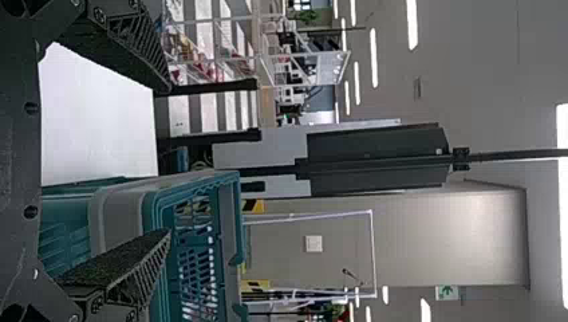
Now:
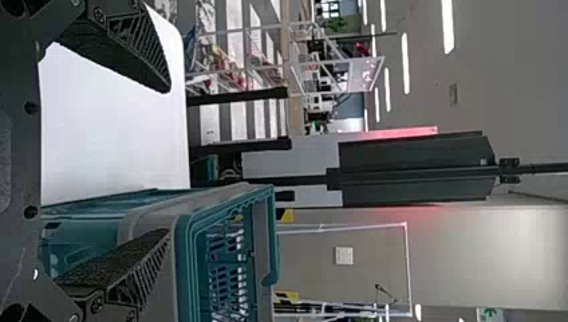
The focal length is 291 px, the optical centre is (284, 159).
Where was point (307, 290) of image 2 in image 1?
[279, 277]
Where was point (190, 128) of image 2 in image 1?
[159, 119]
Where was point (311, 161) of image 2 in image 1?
[280, 152]
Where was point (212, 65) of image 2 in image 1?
[180, 55]
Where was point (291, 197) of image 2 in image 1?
[262, 188]
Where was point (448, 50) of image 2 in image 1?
[412, 46]
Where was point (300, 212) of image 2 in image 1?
[271, 203]
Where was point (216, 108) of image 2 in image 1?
[185, 99]
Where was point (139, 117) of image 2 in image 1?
[105, 106]
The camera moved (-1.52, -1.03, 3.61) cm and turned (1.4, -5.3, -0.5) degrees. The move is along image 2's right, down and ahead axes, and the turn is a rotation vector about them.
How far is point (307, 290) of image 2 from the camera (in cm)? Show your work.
Same point in image 1: (279, 277)
Lens distortion: small
Without the rotation = (279, 277) rotated by (-1.4, 5.3, 0.5) degrees = (305, 286)
Disparity in y = 286 - 290 = -4 px, too small to triangulate
Depth by eye: about 218.1 cm
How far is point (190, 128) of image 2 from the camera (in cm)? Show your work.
Same point in image 1: (159, 119)
Lens distortion: small
Without the rotation = (159, 119) rotated by (-1.4, 5.3, 0.5) degrees = (190, 127)
Disparity in y = 127 - 128 = -1 px, too small to triangulate
Depth by eye: about 229.9 cm
